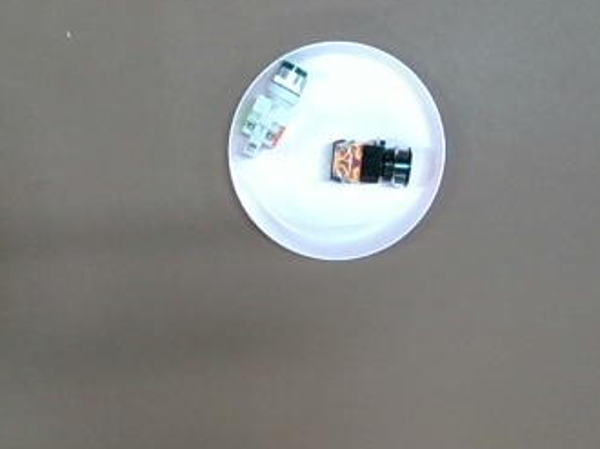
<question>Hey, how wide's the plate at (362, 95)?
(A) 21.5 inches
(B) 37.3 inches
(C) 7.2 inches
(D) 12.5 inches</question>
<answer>C</answer>
